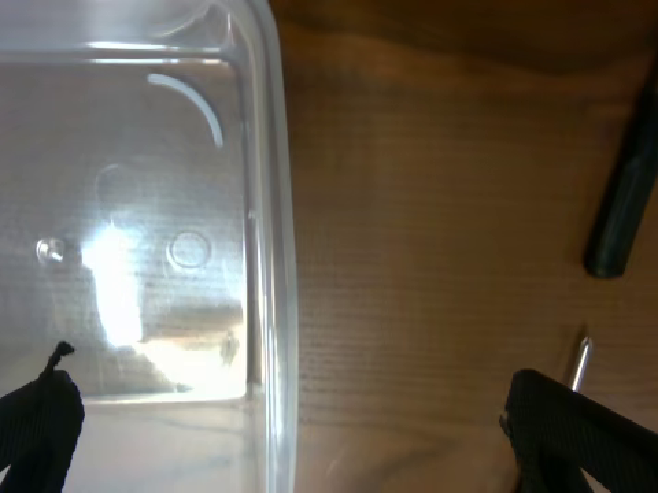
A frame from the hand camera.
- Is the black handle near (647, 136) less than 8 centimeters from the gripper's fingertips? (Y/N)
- N
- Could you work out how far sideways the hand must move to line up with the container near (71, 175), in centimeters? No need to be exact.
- Estimate: 9 centimeters to the left.
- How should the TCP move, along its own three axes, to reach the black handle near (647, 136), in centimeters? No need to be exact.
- Shift 15 centimeters to the right, 4 centimeters up and 12 centimeters forward.
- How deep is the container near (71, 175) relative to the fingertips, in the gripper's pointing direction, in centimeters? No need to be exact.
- Approx. 11 centimeters.
